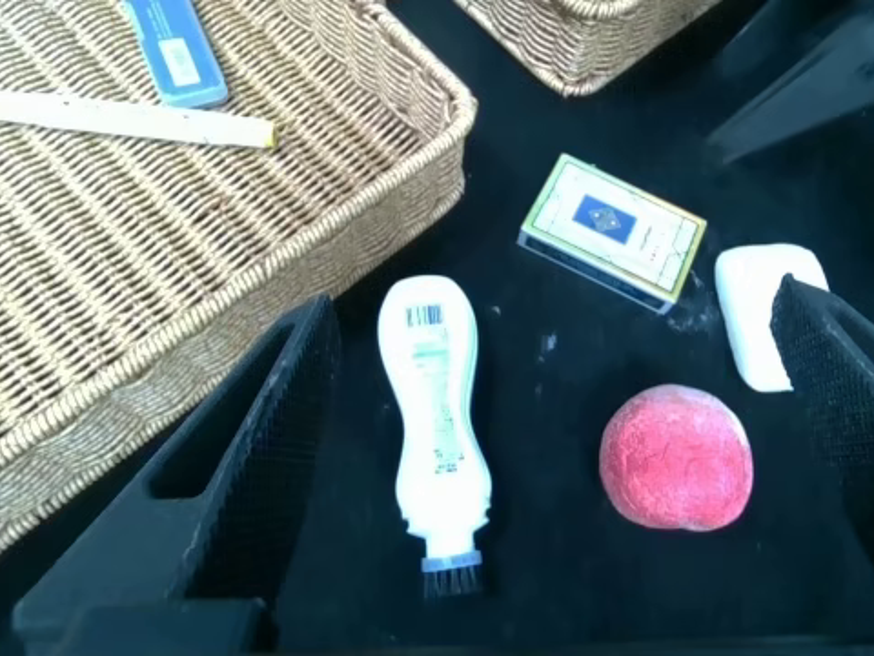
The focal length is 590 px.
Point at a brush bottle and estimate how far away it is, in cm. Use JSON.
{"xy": [432, 429], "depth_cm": 26.5}
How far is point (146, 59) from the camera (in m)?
0.331
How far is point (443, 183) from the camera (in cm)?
32.1
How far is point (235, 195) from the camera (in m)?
0.326
